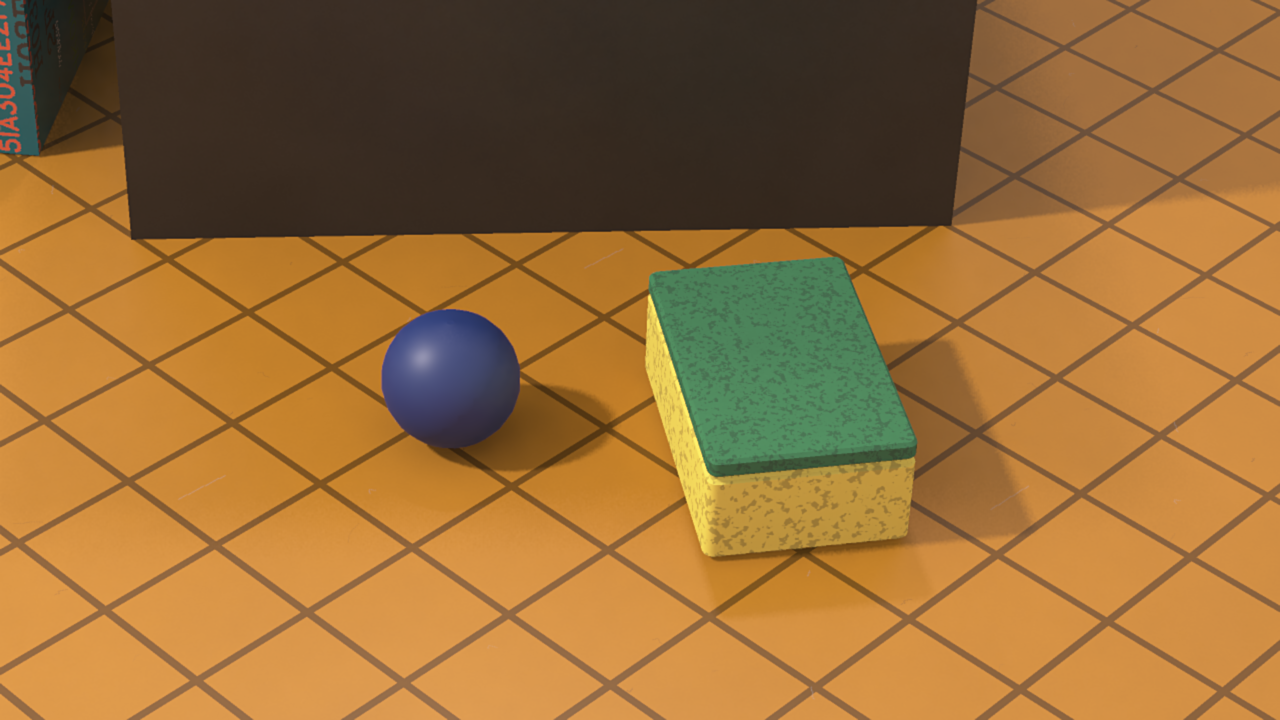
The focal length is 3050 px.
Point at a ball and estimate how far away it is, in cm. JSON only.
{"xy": [450, 378], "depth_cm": 85.3}
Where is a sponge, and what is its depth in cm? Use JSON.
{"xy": [778, 407], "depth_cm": 84.2}
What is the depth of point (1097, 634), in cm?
82.5
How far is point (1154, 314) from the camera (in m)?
0.94
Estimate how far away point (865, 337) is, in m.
0.87
